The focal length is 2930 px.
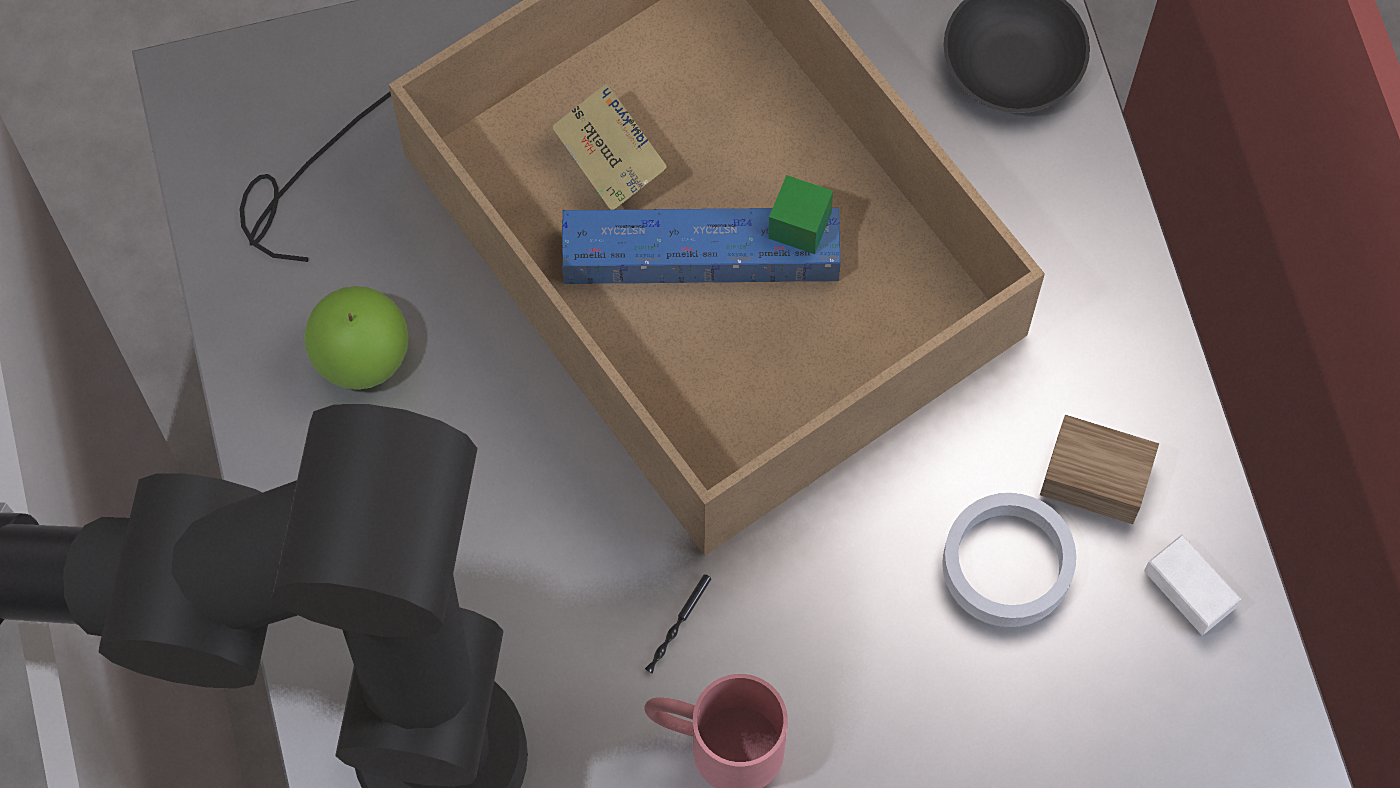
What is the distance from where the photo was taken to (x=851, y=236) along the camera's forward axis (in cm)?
224.0

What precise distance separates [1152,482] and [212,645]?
80.2cm

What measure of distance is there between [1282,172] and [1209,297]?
33.2 centimetres

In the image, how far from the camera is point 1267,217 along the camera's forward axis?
253.3 centimetres

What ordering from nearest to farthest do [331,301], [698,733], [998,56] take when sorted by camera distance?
[698,733] → [331,301] → [998,56]

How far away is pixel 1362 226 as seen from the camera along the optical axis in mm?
2290

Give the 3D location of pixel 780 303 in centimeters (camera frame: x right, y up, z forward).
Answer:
(6.1, 6.9, 222.0)

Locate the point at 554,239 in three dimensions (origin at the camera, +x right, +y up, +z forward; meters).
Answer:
(-0.111, 0.118, 2.239)

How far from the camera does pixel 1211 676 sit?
2.121m

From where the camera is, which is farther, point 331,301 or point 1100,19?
point 1100,19

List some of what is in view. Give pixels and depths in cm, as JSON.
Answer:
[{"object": "cube", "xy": [800, 214], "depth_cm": 216.6}, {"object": "bowl", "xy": [1016, 52], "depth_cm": 229.4}]

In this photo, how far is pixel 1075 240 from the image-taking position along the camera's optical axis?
7.354ft

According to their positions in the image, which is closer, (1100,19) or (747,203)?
(747,203)

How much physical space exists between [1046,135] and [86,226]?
1.373 metres

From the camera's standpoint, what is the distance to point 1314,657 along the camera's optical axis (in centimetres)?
271.6

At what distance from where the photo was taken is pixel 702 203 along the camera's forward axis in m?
2.249

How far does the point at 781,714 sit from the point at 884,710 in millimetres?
107

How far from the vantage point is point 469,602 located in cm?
214.1
